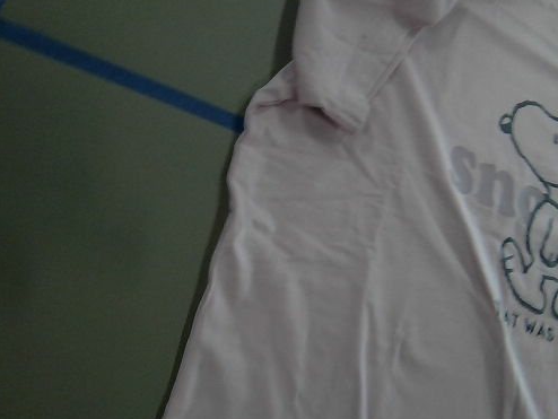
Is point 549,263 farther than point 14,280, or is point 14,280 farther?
point 549,263

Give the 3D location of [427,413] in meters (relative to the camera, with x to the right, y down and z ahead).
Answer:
(0.093, 0.128, 0.319)

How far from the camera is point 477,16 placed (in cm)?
39.2

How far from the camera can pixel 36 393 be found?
24.2 cm

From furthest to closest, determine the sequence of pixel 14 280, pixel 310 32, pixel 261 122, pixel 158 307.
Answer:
pixel 310 32, pixel 261 122, pixel 158 307, pixel 14 280

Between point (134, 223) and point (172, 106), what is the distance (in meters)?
0.067

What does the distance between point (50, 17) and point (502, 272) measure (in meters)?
0.318

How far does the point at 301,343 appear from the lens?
0.294 m

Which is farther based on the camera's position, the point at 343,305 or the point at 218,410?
the point at 343,305

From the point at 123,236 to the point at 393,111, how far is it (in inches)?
7.45

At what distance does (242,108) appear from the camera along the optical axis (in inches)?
11.99

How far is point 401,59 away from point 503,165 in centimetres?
10.9

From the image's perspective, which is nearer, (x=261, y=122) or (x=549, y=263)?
(x=261, y=122)

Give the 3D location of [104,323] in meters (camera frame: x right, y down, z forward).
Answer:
(-0.085, 0.056, 0.258)

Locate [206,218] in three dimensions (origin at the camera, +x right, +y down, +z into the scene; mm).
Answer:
(-39, 5, 286)

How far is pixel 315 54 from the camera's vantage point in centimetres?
32.8

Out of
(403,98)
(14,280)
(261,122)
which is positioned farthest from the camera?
(403,98)

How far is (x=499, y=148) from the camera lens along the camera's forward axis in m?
0.379

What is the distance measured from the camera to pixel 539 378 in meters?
0.359

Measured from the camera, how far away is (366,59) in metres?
0.344

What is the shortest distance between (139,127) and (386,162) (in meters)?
0.154

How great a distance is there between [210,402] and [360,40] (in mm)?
240

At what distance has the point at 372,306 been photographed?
0.316m
